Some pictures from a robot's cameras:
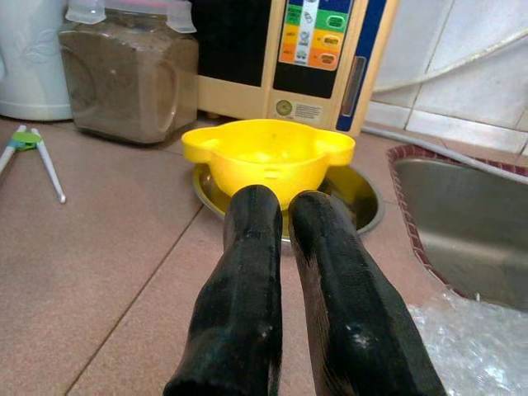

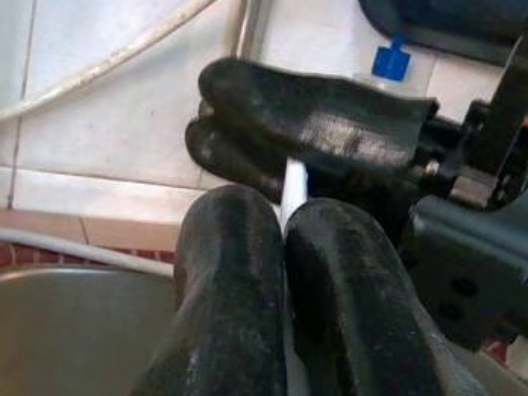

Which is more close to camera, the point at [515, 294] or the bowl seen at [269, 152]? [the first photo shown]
bowl seen at [269, 152]
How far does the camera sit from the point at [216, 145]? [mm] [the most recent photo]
177
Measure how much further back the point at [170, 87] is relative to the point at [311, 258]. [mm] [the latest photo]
428
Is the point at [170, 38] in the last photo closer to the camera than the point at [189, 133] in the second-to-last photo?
No.
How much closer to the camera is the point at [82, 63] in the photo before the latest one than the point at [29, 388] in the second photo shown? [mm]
128
